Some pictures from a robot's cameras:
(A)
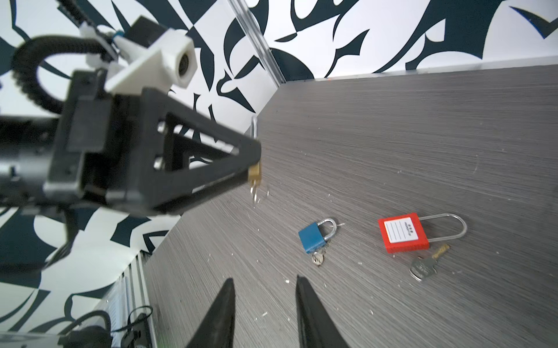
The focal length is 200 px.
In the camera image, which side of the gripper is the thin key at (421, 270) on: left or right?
Right
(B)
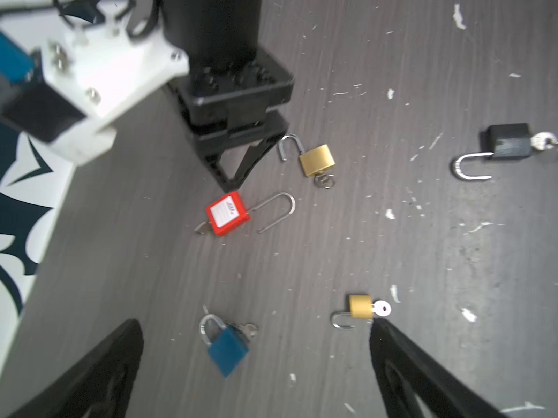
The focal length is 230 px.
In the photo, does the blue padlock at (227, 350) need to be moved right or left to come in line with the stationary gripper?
Right
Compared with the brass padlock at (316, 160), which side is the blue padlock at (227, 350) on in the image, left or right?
Left
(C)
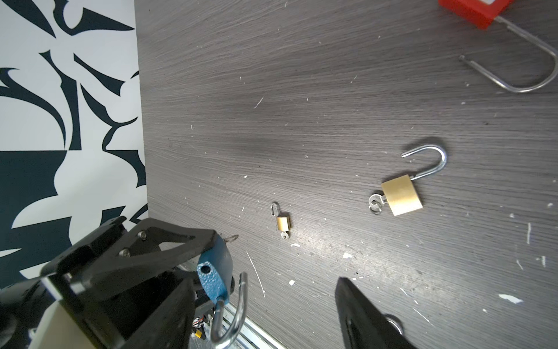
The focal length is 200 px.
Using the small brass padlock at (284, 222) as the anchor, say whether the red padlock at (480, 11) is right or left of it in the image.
Right
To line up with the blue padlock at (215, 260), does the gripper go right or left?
Left
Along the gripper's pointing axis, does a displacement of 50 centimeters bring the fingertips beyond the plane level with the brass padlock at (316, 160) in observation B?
Yes
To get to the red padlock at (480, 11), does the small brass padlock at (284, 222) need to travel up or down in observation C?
Up
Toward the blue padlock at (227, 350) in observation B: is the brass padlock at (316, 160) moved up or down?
Down
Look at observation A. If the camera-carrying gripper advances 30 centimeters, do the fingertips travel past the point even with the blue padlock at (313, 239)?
Yes
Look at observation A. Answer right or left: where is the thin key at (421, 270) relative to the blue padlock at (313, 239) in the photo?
Right
